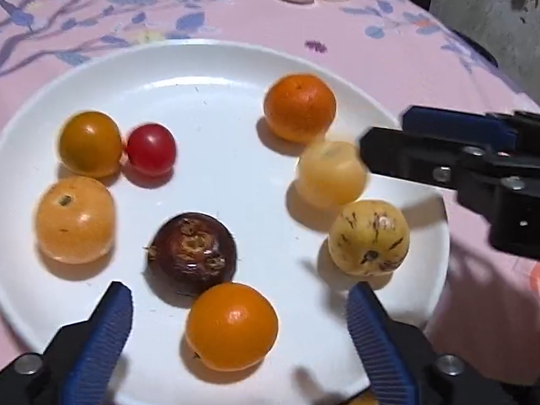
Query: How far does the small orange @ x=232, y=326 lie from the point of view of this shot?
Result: Roughly 13.9 centimeters.
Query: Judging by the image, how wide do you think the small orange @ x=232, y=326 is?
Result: Roughly 3.5 centimeters.
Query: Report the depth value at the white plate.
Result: Roughly 27.7 centimeters.
